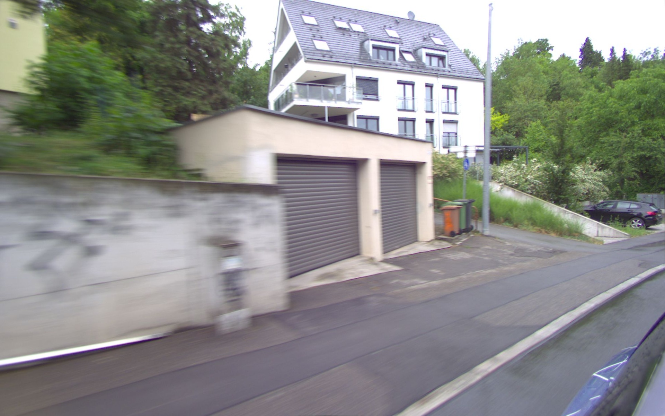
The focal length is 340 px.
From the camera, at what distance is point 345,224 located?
7.33 m

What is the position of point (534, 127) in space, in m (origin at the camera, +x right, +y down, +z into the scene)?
(26.95, -9.64, 44.85)

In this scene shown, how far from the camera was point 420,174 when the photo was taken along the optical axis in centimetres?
1030

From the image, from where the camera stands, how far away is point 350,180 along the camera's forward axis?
748cm

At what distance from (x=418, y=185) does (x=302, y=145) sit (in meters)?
5.42

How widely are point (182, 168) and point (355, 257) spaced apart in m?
3.89

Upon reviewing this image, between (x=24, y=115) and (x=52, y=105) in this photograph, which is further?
(x=24, y=115)

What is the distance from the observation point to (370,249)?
7752mm

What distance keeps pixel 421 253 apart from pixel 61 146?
781 cm

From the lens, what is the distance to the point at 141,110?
6.60 m

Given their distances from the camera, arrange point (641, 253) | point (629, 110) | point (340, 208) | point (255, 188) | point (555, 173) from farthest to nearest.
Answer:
1. point (629, 110)
2. point (555, 173)
3. point (641, 253)
4. point (340, 208)
5. point (255, 188)

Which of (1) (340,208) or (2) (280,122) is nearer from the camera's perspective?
(2) (280,122)

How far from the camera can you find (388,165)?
8858 millimetres

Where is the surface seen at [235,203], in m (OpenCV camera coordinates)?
(-1.07, -0.01, 4.00)

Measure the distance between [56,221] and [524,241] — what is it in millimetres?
12003

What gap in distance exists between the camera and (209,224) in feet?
12.5

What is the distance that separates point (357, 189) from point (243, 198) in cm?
400

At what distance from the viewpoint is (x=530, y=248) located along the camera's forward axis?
10.3 m

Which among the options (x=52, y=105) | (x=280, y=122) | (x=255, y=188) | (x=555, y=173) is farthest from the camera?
(x=555, y=173)

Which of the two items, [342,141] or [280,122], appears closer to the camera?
[280,122]

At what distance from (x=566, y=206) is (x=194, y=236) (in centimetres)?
2095

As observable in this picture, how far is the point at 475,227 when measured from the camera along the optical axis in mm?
12001

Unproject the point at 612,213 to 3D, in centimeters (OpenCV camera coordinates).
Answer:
(1573, 51, 1902)
